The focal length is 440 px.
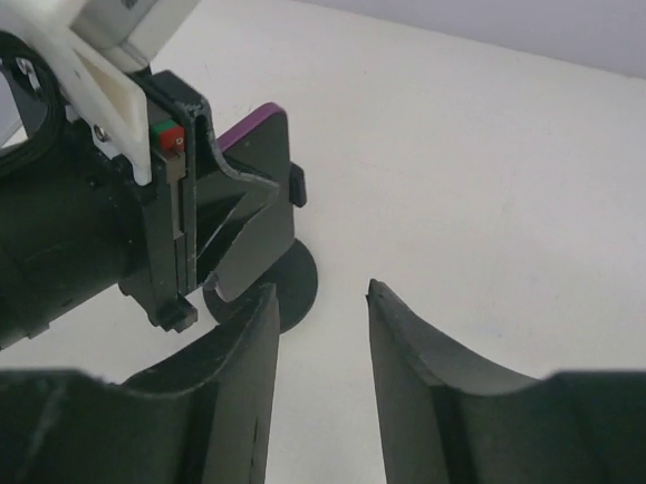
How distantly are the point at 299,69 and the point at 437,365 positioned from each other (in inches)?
22.00

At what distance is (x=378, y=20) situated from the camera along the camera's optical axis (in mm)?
621

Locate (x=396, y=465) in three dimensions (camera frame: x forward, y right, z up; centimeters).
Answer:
(9.1, 1.6, -4.7)

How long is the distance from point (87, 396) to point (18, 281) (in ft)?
0.336

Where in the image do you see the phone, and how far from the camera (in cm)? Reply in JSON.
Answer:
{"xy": [263, 138], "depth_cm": 21.0}

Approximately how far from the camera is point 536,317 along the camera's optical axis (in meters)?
0.403

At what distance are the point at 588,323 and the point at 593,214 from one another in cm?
12.5

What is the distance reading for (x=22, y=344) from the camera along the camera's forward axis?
0.408 m

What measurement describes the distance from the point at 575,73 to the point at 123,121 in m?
0.614

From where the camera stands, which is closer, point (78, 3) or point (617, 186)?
point (78, 3)

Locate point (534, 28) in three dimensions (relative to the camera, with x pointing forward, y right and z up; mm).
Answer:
(551, 272, 275)

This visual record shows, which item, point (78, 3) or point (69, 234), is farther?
point (69, 234)

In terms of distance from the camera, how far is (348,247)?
0.445 meters

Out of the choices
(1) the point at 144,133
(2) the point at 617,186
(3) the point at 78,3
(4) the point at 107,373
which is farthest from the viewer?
(2) the point at 617,186

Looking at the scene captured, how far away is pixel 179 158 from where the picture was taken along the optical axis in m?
0.125

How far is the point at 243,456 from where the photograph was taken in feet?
0.285

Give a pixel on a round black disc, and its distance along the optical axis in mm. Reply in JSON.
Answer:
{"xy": [295, 289], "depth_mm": 413}

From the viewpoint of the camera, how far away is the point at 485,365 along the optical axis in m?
0.079

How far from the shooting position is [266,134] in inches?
8.26
